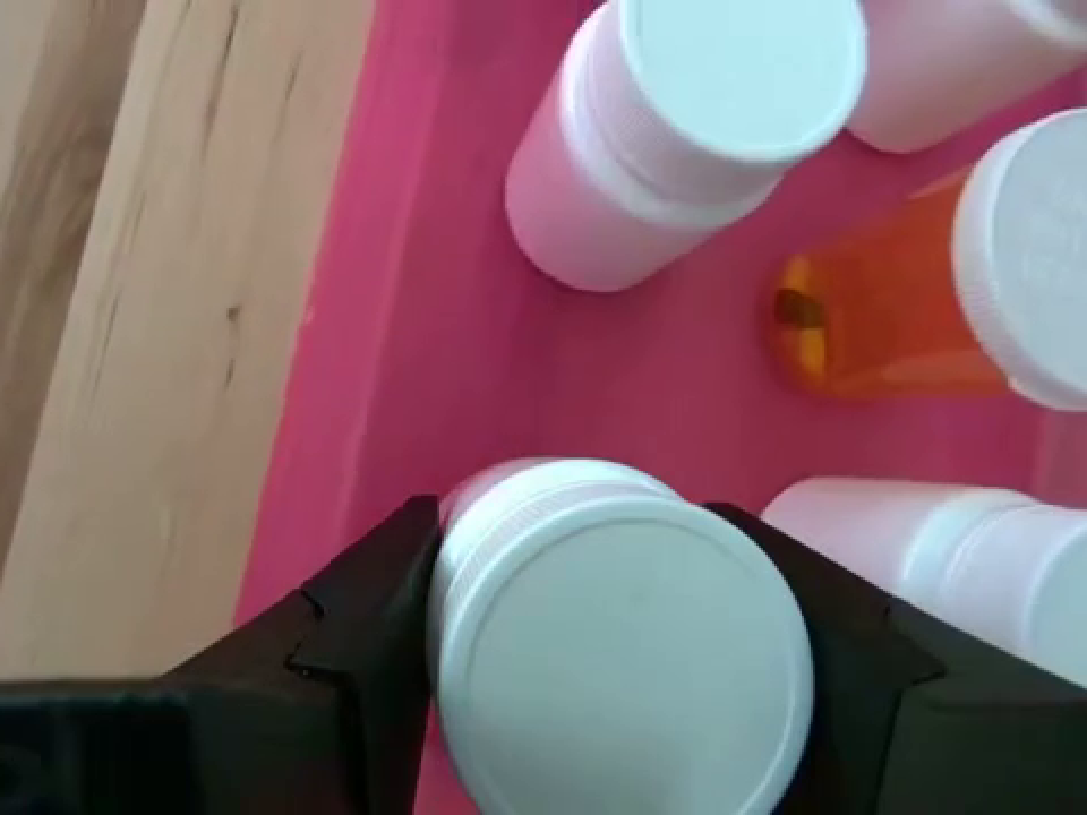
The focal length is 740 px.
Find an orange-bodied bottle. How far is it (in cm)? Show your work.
Position in the image: (1033, 286)
Endpoints: (999, 143), (999, 392)
Span in the image = 392 - 143 = 249 px
Real span ≈ 3.8 cm
Distance = focal length * real span / span in the image = 740 * 3.8 / 249 = 11.3 cm
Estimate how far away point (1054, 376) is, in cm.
10.8
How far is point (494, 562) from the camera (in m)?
0.066
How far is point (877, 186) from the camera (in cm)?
18.2
